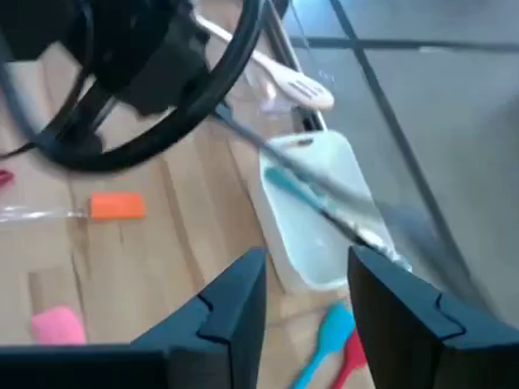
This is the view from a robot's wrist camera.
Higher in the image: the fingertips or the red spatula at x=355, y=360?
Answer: The fingertips
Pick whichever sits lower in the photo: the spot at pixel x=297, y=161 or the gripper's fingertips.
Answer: The gripper's fingertips
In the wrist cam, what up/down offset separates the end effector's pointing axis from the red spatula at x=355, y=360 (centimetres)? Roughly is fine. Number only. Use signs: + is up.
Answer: -31
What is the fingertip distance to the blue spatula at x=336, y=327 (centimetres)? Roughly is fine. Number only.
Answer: 42
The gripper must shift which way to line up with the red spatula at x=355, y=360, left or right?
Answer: right
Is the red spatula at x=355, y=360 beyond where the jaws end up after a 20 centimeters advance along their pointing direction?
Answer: Yep
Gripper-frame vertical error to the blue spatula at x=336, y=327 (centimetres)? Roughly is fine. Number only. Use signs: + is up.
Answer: -27
